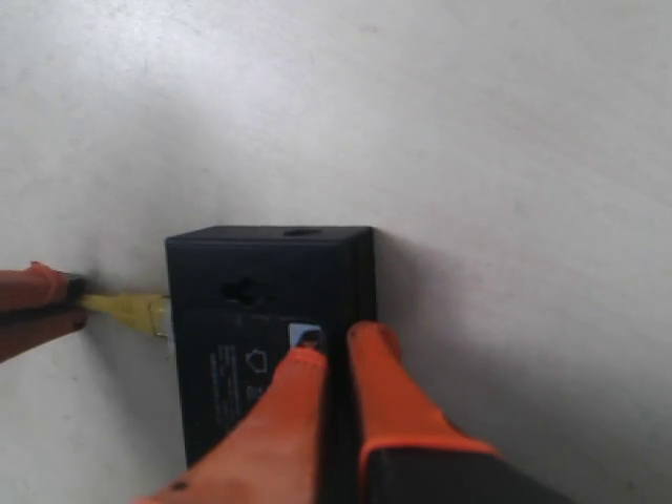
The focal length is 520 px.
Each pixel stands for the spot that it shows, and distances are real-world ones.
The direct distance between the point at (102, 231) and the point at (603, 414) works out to 6.1 inches.
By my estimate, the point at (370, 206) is 5.3 inches from the camera.
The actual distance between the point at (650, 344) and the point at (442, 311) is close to 1.8 inches.
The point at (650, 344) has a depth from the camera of 4.5 inches.
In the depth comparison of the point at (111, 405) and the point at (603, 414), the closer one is the point at (603, 414).
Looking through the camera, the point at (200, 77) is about 5.8 inches away.
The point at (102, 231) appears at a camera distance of 6.8 inches.
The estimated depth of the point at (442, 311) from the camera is 5.2 inches.
